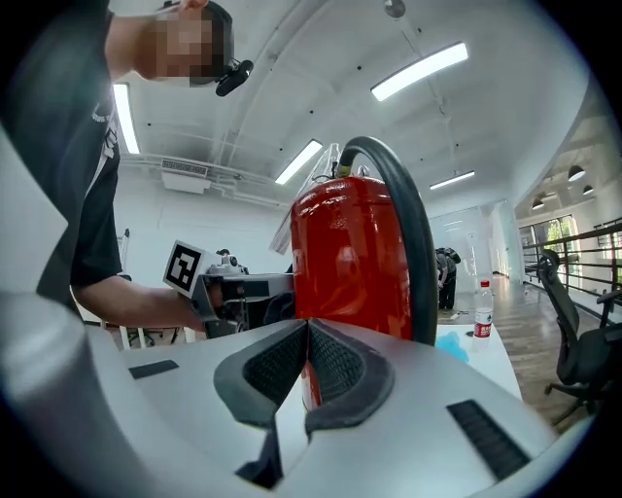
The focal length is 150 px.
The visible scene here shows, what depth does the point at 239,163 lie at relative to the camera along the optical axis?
121.93 inches

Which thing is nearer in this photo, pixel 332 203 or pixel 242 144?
pixel 332 203

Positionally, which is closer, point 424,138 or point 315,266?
point 315,266

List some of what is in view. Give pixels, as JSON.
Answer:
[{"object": "office chair", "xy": [586, 337]}]

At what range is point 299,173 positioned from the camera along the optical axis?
154.16 inches

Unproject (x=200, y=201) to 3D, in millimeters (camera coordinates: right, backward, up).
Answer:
(-2509, -2848, 1040)

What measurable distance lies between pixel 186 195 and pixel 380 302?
4000mm

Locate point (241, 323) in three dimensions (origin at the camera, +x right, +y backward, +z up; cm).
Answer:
(-9.6, -18.3, -10.8)

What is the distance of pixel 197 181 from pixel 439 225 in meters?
6.487

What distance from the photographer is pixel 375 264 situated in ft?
0.351

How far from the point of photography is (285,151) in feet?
9.745

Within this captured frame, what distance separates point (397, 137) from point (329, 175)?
3.922 m

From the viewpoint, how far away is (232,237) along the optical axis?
323.7cm

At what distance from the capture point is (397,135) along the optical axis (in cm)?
252.9

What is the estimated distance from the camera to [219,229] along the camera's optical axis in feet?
10.053

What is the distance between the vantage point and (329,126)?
241.8cm

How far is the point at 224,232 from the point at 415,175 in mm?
5575

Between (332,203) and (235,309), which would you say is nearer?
(332,203)
